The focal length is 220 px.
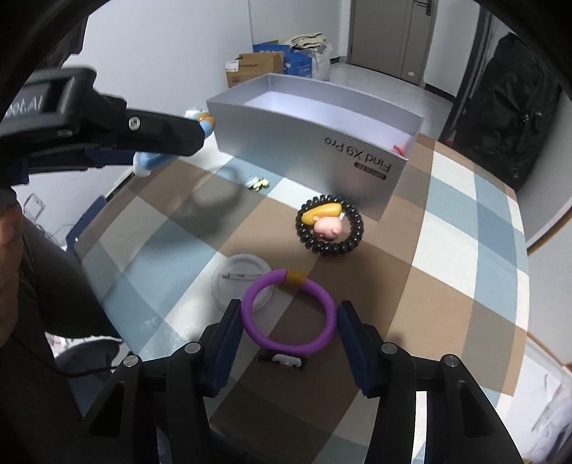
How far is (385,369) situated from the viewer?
63 millimetres

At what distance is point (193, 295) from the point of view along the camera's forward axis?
5.27 inches

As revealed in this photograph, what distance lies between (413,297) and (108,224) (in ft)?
0.910

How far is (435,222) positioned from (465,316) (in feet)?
0.277

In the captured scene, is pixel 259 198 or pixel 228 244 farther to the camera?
pixel 259 198

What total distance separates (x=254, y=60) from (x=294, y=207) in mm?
1033

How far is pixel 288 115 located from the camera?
13.3cm

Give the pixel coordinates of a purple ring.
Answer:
(290, 314)

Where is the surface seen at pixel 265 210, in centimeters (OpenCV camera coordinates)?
(-2.1, -2.9, 16.9)

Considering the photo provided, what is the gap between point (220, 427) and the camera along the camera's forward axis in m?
0.089

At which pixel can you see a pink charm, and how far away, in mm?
(329,225), 136 mm

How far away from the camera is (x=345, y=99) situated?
181 mm

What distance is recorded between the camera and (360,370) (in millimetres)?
68

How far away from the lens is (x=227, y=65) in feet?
2.504

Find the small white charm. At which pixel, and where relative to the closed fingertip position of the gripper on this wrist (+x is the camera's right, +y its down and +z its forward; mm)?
[286,361], offset (-4, 17, -35)

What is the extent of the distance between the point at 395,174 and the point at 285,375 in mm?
137

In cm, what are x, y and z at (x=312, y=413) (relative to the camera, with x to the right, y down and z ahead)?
(1.1, 9.2, 9.7)

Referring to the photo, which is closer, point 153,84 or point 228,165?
point 228,165

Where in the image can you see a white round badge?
(243, 286)

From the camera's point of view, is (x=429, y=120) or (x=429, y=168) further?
(x=429, y=120)

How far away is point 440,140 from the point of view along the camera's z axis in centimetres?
77.6
